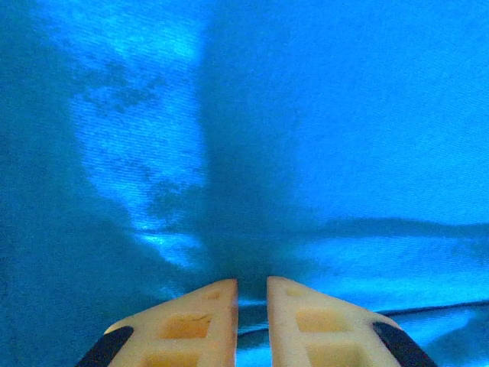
<question>Break down the path from the hand to the cloth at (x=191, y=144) into its three gripper-frame parts.</question>
<answer>Left by 1.6 centimeters / up by 4.8 centimeters / forward by 0.2 centimeters.</answer>
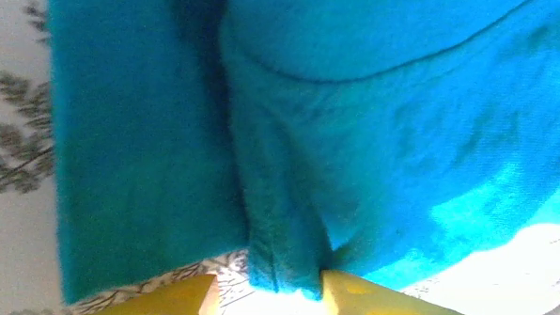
<question>Break down the path from the hand to the cloth at (x=373, y=139) into its three gripper-frame parts.</question>
<answer>Right by 2.5 centimeters / up by 3.7 centimeters / forward by 1.1 centimeters.</answer>
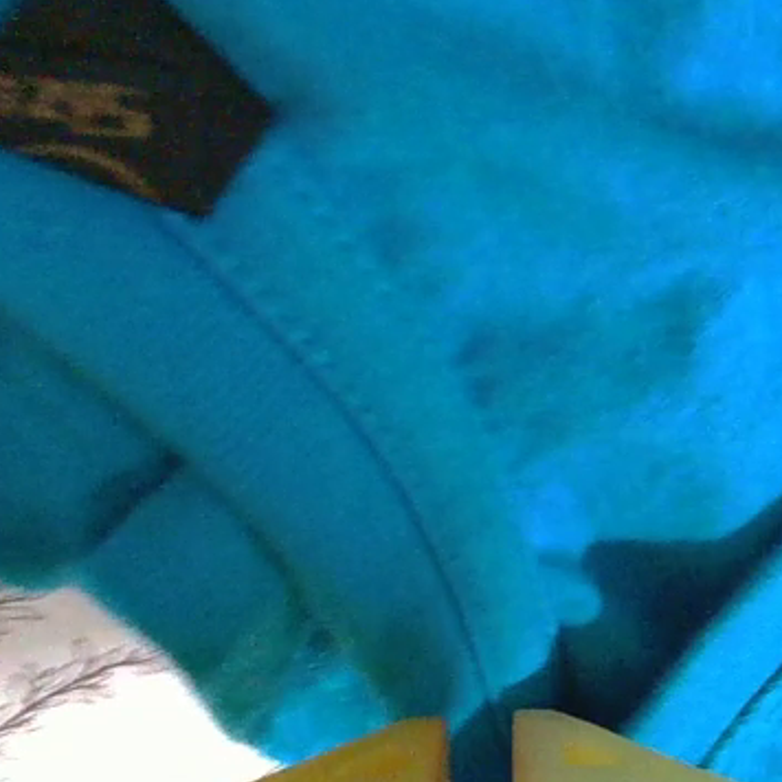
<question>Break down the path from the hand to the cloth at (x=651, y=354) into its three gripper-frame parts.</question>
<answer>Right by 1.6 centimeters / up by 4.4 centimeters / forward by 0.7 centimeters.</answer>
